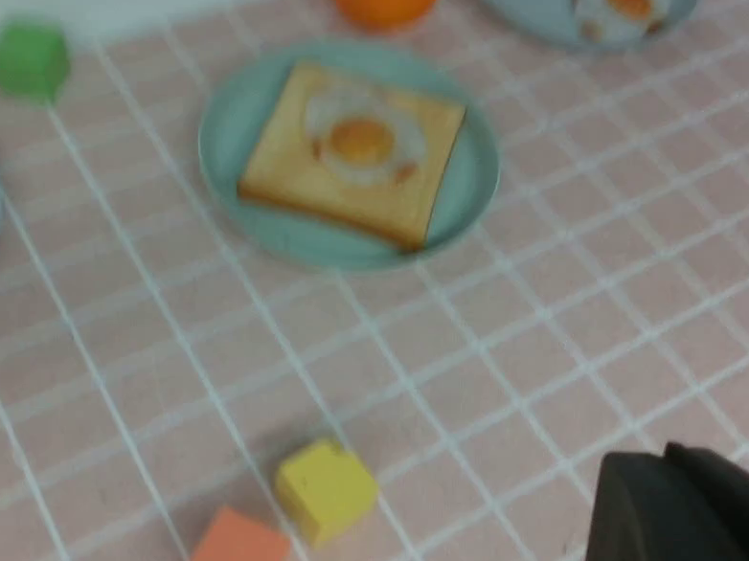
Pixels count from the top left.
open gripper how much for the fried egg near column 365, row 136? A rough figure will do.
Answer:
About 82 mm
